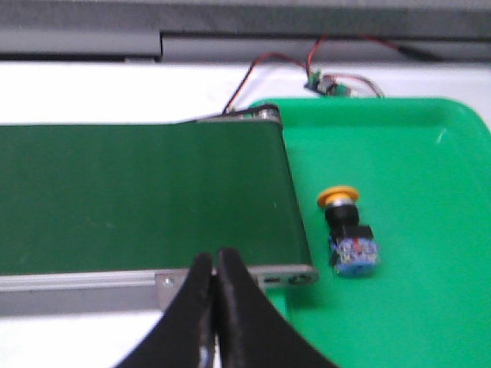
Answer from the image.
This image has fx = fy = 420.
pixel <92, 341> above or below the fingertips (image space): below
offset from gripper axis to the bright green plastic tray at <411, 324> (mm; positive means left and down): -150, 156
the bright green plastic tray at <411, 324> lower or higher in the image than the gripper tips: lower
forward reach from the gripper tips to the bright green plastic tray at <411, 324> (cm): 16.4
